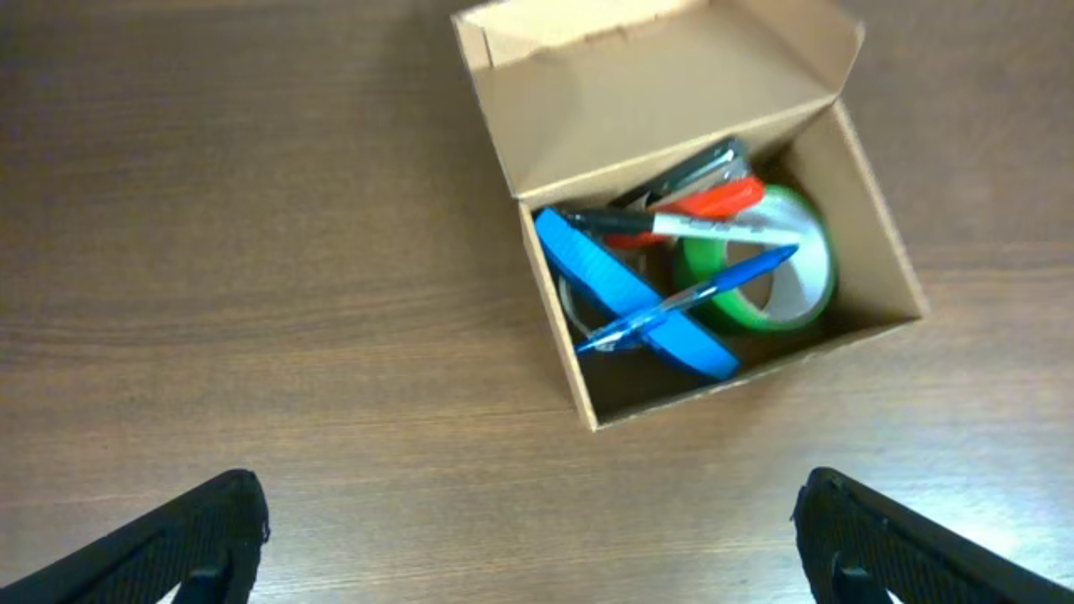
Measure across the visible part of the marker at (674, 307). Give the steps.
Physical span ≈ 13.9 cm
Edge pixels: (576, 353), (795, 251)
Span in the image = √((795 − 576)² + (353 − 251)²) = 242 px
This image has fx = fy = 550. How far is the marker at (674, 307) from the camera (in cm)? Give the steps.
Distance = focal length × physical span ÷ span in the image = 550 × 13.9 ÷ 242 = 31.6 cm
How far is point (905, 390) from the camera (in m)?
0.385
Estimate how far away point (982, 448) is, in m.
0.379
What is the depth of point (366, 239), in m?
0.406
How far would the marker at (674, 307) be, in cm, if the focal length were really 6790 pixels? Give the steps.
Distance = focal length × physical span ÷ span in the image = 6790 × 13.9 ÷ 242 = 390.0 cm
